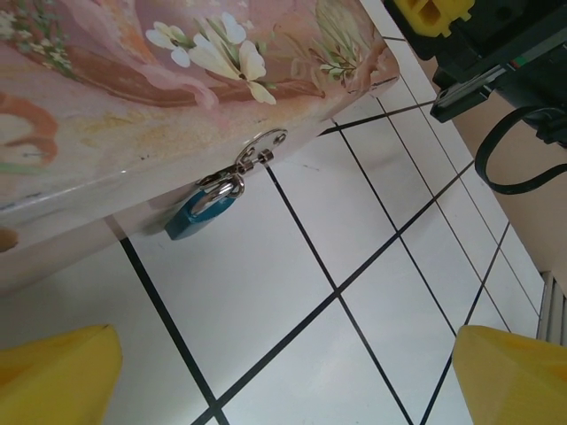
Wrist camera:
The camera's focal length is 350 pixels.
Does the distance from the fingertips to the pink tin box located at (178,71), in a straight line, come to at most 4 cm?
No

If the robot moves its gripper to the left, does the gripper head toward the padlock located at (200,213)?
Yes

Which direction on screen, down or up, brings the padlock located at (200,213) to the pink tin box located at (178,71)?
Up

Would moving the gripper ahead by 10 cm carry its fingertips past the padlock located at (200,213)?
Yes

